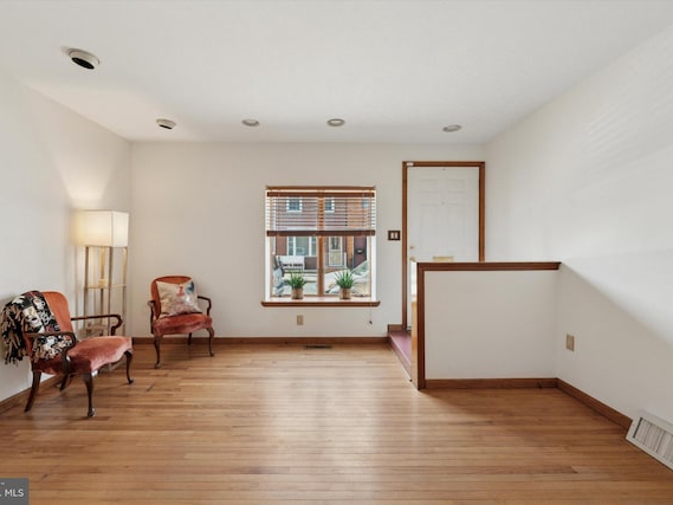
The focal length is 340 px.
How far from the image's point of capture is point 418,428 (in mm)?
2337

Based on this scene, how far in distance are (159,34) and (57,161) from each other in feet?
5.96

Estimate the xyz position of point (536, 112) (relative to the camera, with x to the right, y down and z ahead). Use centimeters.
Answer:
(191, -134, 332)

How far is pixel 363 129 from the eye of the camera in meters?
3.77

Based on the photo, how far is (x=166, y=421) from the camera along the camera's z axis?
2.38 metres

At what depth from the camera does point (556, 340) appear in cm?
307

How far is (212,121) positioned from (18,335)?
2.47m

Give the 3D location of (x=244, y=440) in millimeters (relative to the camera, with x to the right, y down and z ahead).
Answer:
(-598, 1212, 2165)

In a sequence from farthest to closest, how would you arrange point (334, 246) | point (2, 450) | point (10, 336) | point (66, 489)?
point (334, 246)
point (10, 336)
point (2, 450)
point (66, 489)

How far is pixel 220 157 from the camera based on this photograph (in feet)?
13.8

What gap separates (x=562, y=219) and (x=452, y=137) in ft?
5.46

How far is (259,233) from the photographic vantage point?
426 cm

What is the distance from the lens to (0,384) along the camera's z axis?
2.46m

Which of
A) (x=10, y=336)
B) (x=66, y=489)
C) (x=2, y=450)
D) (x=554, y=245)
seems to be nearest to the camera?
(x=66, y=489)

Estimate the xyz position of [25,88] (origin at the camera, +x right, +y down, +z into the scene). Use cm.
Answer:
(-252, -133, 266)

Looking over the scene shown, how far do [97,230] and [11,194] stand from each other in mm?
743

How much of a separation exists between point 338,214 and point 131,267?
2.69m

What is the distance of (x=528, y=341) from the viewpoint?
10.0ft

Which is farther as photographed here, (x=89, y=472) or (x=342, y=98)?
(x=342, y=98)

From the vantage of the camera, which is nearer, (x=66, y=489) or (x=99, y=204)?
(x=66, y=489)

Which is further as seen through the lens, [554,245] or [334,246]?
[334,246]

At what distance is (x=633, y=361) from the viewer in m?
2.33

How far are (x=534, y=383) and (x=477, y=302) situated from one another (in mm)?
893
